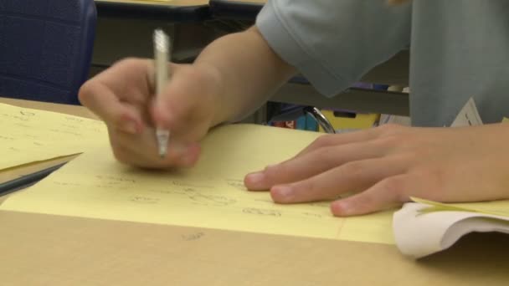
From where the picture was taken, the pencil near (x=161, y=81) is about 0.871 meters away.
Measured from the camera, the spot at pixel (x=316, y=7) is 1.133 meters away.
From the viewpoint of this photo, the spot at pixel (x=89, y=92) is 0.871 meters away.
